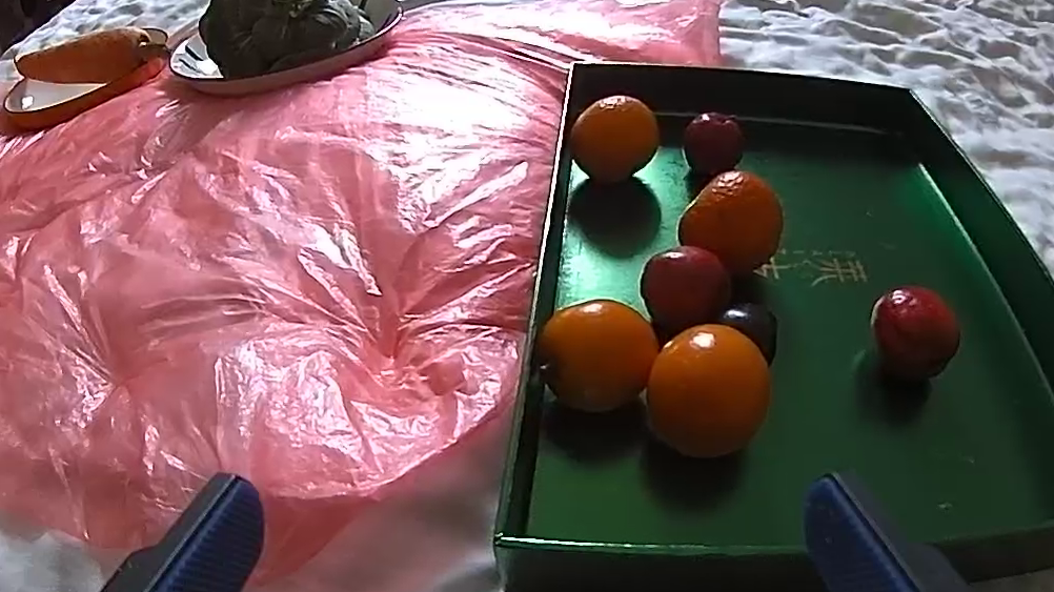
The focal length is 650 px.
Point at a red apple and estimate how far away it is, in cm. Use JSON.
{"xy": [685, 283], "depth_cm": 22.5}
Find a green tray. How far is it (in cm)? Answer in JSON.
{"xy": [1012, 464], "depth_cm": 18.1}
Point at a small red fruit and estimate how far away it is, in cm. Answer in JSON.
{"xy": [918, 335], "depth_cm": 20.0}
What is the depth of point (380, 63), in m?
0.41
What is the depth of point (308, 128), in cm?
33.0
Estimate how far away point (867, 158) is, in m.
0.34
